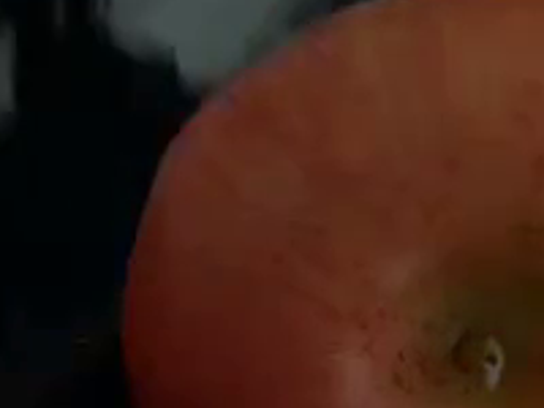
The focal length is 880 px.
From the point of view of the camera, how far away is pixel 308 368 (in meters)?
0.080

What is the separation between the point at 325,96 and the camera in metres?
0.084

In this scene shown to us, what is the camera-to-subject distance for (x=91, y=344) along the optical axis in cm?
8.9

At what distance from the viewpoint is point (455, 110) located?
3.15 inches

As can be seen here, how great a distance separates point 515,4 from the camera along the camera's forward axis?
0.271 ft

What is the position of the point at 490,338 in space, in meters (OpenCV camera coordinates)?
(0.020, 0.012, 0.080)

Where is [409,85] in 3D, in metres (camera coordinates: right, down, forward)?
(0.013, -0.011, 0.081)

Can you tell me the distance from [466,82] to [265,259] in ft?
0.081

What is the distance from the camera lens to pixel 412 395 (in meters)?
0.079

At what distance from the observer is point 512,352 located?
0.261 feet

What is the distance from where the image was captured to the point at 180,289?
8.6 centimetres

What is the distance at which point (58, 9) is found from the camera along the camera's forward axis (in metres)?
0.627

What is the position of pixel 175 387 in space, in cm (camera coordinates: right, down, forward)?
(-0.9, 1.7, 8.6)

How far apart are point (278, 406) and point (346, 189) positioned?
0.021m
